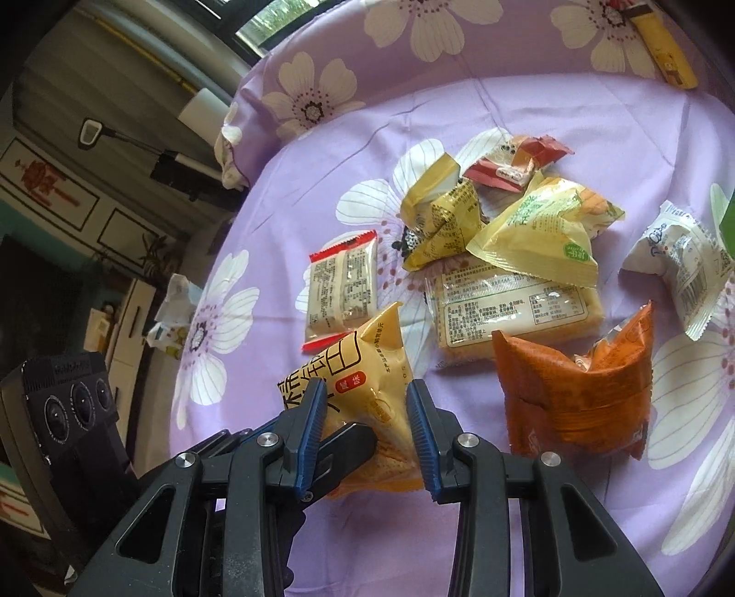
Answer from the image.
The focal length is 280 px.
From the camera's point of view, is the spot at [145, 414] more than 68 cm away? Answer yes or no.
yes

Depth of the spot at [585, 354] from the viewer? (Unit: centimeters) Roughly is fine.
I'd estimate 12 cm.

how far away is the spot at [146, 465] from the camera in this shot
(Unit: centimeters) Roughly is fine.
It's 122 cm away.

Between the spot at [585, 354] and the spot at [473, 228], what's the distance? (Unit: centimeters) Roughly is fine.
They're about 10 cm apart.

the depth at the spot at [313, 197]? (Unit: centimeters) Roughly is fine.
The depth is 32 cm.

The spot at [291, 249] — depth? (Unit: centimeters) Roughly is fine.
The spot at [291, 249] sits about 30 cm away.

